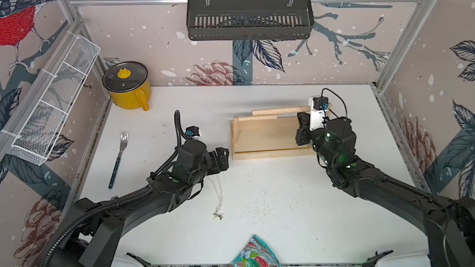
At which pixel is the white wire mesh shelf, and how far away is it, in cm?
(36, 138), 80.1 cm
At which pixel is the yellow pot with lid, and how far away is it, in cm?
(128, 84), 108.3 cm
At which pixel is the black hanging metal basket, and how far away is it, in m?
(225, 18), 1.077 m
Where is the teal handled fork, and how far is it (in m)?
(124, 135), 1.055 m
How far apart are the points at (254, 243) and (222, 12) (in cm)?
73.3
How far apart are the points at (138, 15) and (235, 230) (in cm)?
80.1
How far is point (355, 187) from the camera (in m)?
0.622
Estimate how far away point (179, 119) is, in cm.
76.2
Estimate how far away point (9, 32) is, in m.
0.739
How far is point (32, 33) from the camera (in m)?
0.820
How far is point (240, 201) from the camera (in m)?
0.907
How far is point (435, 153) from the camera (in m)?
0.931
